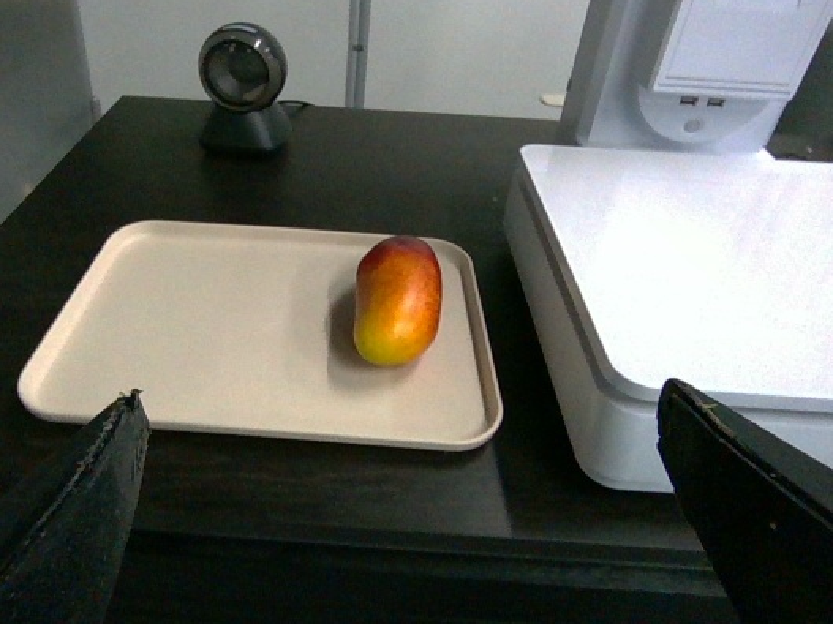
Does a 4 inches opening suffice to grasp the mango across its width?
A: No
B: Yes
B: Yes
In this picture, how far from the camera is the mango?
A: 8 inches
B: 17 inches
B: 17 inches
Calculate the distance from the beige rectangular tray at (x=223, y=319) to the mango at (x=399, y=283).
A: 3 inches
B: 11 inches
C: 5 inches
D: 24 inches
C: 5 inches
